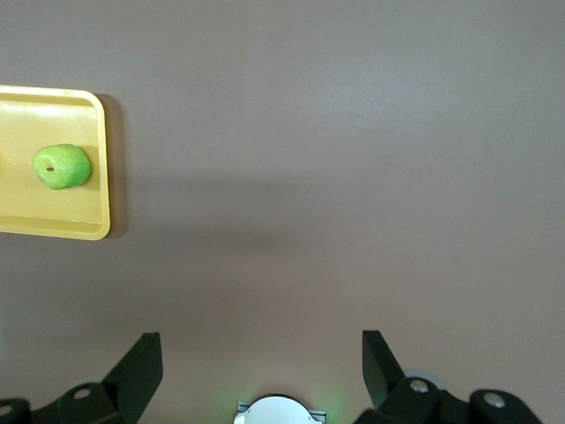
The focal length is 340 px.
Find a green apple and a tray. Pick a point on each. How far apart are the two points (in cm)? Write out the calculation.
Green apple: pixel (62, 165), depth: about 55.4 cm
Tray: pixel (40, 118), depth: about 60.7 cm
Difference across the image: about 11.8 cm
Depth difference = 60.7 - 55.4 = 5.3 cm
Straight-line distance = sqrt(difference across the image^2 + depth difference^2) = sqrt(11.8^2 + 5.3^2) = 12.9 cm
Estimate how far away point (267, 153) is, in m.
0.589
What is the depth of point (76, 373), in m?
0.741
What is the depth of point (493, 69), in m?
0.526
